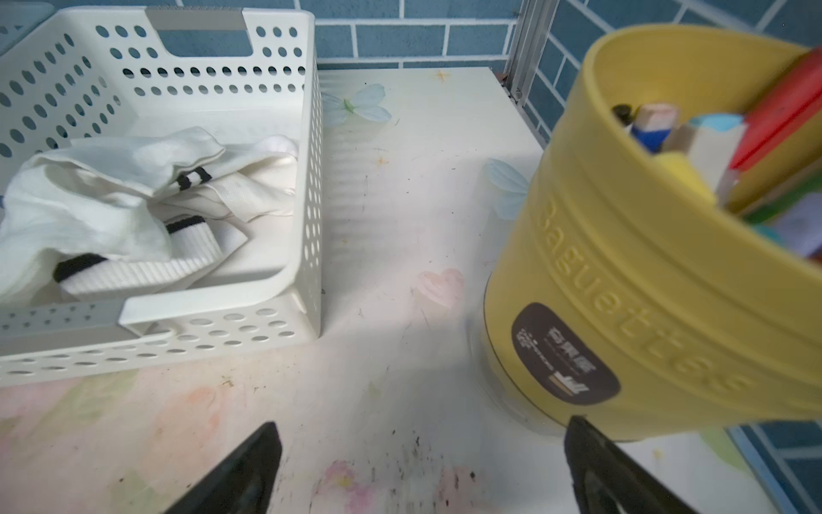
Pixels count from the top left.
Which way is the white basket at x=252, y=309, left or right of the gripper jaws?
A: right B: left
B
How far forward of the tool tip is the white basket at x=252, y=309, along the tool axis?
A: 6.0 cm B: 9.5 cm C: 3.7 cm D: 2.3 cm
C
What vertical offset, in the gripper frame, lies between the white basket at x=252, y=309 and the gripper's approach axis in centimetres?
up by 1.9 cm
